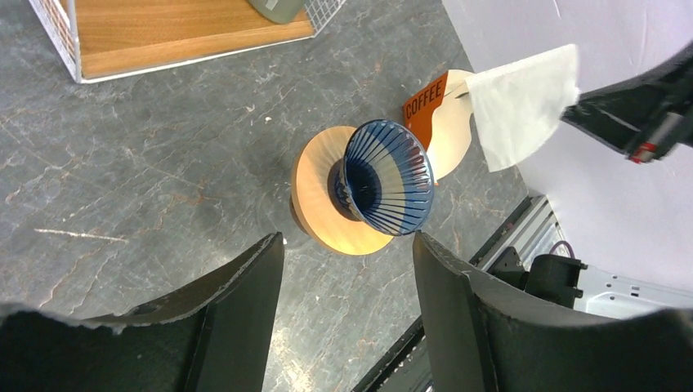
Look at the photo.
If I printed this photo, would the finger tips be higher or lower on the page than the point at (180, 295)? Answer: higher
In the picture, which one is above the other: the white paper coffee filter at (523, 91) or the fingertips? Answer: the white paper coffee filter at (523, 91)
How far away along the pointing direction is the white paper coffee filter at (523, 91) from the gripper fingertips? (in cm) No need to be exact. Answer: 24
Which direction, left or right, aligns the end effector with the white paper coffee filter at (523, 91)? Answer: right
